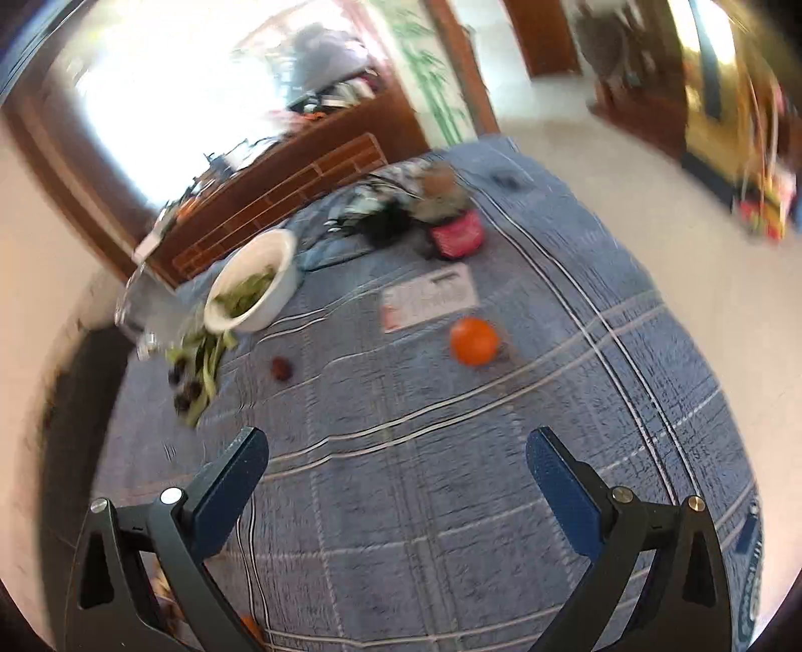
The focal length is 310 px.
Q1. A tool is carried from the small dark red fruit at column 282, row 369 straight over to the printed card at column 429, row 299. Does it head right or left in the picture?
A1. right

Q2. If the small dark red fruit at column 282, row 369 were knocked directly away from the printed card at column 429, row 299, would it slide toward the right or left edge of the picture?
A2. left

